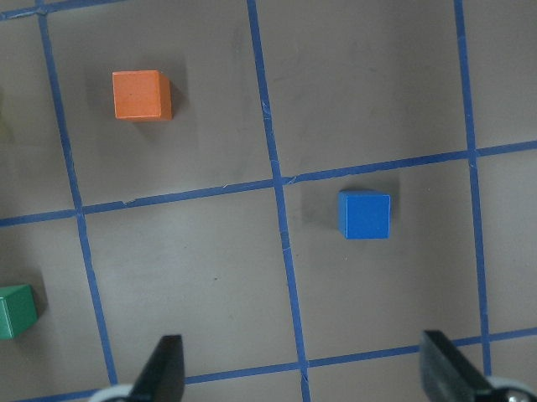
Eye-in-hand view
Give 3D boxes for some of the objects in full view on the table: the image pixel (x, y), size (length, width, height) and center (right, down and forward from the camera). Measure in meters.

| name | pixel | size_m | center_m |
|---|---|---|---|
| orange cube | [141, 95] | [0.053, 0.050, 0.048] | [-0.136, -0.113, 0.435] |

